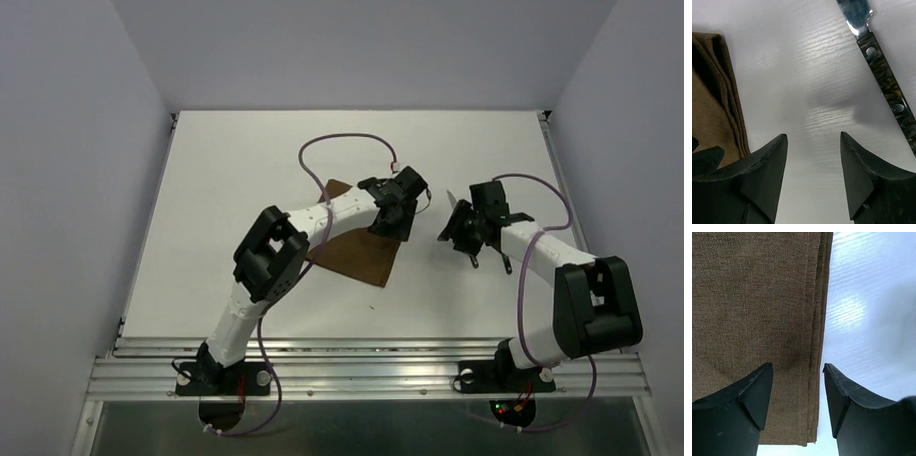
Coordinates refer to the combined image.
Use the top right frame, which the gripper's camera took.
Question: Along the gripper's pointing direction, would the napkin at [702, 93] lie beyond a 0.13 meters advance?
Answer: no

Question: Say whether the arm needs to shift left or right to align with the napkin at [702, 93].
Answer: left

